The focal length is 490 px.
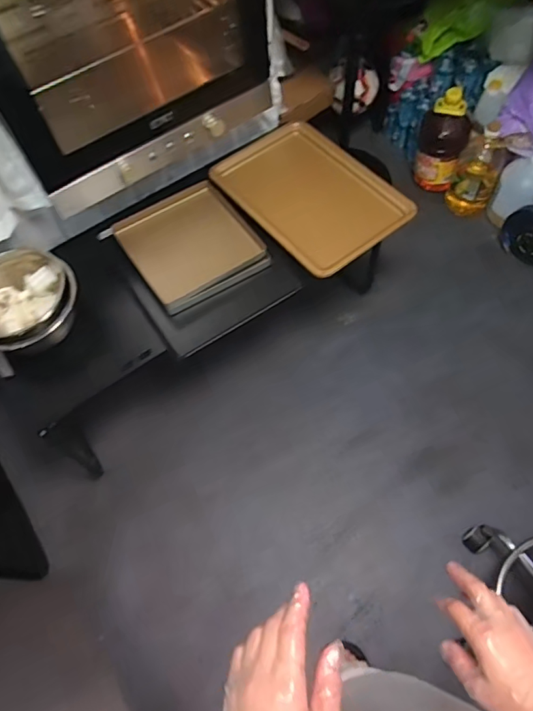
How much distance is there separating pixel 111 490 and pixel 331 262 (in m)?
0.891

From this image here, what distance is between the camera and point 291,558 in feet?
4.418

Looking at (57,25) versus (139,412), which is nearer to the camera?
(139,412)

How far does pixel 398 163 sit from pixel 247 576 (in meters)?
1.776

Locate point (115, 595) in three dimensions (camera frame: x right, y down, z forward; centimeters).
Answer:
(-41.4, 66.1, 135.6)

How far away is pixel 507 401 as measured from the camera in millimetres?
1643

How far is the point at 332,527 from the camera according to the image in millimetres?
1391

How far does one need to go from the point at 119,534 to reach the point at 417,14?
2.124 meters

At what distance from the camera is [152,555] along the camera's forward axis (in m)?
1.394

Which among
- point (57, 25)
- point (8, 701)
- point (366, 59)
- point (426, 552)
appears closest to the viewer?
point (8, 701)

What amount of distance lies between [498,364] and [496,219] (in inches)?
25.58

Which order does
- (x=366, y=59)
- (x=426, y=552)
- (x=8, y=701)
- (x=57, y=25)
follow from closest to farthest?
(x=8, y=701) → (x=426, y=552) → (x=57, y=25) → (x=366, y=59)

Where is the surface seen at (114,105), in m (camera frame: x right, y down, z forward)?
(-0.594, -0.979, 1.919)

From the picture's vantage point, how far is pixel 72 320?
1214 millimetres

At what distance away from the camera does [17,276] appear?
1.239 meters

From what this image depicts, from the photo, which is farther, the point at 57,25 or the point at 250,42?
the point at 57,25

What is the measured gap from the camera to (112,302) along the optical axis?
1.210m

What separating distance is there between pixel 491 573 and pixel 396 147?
1.766 m

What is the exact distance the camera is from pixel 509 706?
1.319ft

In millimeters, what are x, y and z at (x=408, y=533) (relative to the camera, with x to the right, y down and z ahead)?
(389, 490, 1361)

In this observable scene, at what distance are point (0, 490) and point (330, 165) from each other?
1300mm

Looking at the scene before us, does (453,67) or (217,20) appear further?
(453,67)

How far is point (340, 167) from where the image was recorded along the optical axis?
145.3 cm
